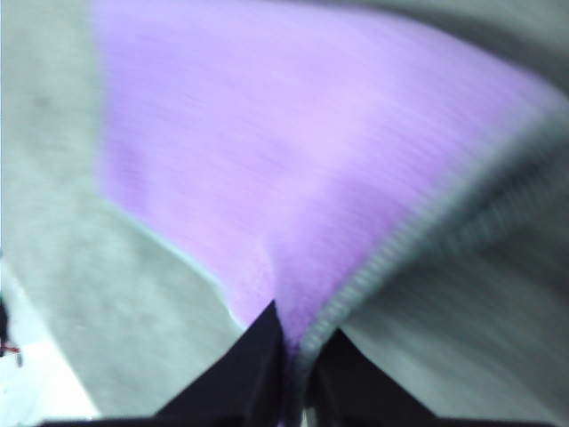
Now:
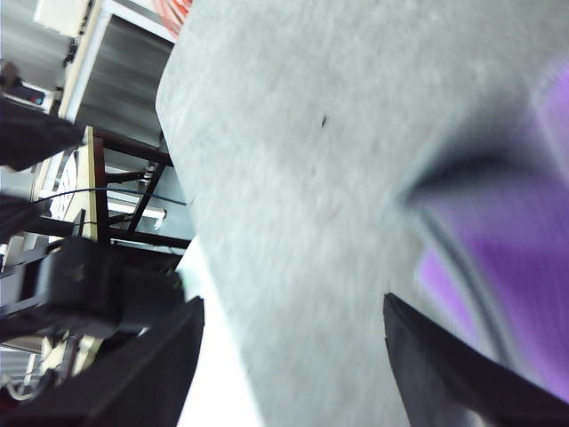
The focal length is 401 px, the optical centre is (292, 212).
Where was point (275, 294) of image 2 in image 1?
[54, 262]
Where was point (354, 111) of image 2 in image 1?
[59, 87]
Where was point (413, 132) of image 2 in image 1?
[90, 87]
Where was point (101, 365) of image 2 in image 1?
on the gripper
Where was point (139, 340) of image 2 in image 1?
on the gripper
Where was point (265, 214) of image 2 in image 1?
[33, 202]
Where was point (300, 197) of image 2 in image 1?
[48, 174]
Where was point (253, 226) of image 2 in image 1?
[29, 216]
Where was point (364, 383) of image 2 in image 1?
[112, 289]
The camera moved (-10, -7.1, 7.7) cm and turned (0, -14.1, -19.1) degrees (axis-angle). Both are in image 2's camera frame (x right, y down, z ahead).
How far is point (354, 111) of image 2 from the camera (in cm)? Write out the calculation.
Same point in image 1: (59, 87)
Lens distortion: small
With the camera's turn undone = (59, 87) rotated by (0, 14.1, 19.1) degrees = (222, 50)
Disparity in x = 222 - 354 = -132 px
Pixels from centre = 222 - 292 = -70 px
Depth = (focal length * move right - pixels from centre * move ahead) / disparity = (401 * (-10) - (-70) * 7.7) / (-132) = (-4010 - (-539)) / (-132) = -3471 / (-132) = 26.3 cm
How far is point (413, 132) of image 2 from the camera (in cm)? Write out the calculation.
Same point in image 1: (90, 87)
Lens distortion: small
With the camera's turn undone = (90, 87) rotated by (0, 14.1, 19.1) degrees = (247, 57)
Disparity in x = 247 - 413 = -166 px
Pixels from centre = 247 - 292 = -45 px
Depth = (focal length * move right - pixels from centre * move ahead) / disparity = (401 * (-10) - (-45) * 7.7) / (-166) = (-4010 - (-346.5)) / (-166) = -3663.5 / (-166) = 22.1 cm
